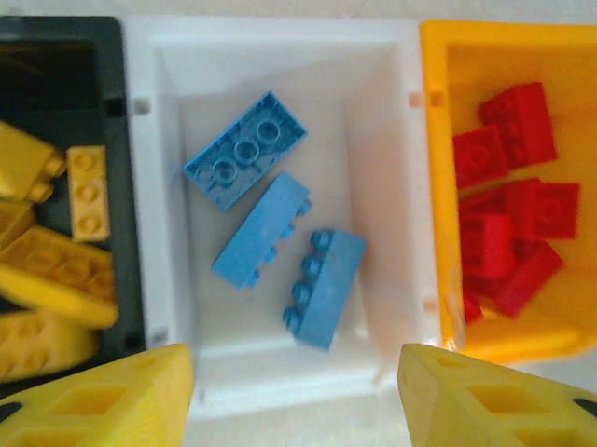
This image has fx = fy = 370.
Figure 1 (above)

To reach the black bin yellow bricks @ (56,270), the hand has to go left.
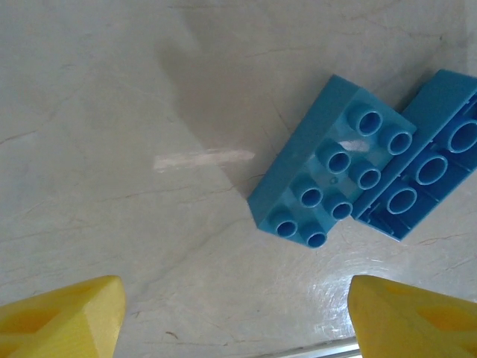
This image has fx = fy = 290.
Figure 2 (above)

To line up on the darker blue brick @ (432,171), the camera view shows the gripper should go up.
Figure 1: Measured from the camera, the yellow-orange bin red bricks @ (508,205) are eight inches away.
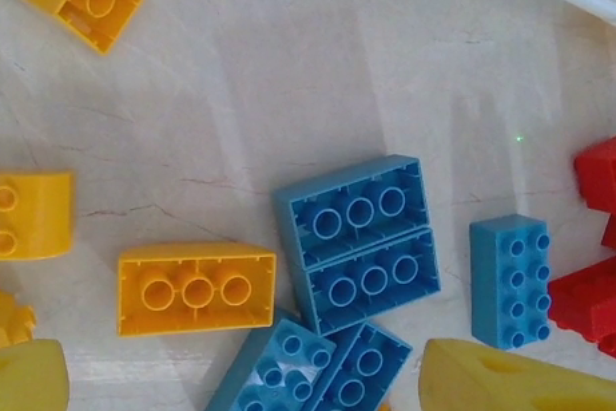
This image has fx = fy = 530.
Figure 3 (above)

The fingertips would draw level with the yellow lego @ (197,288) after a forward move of four inches.
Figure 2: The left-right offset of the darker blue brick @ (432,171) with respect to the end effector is three inches right.
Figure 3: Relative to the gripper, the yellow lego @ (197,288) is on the left.
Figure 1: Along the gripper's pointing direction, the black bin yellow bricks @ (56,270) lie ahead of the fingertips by three inches.
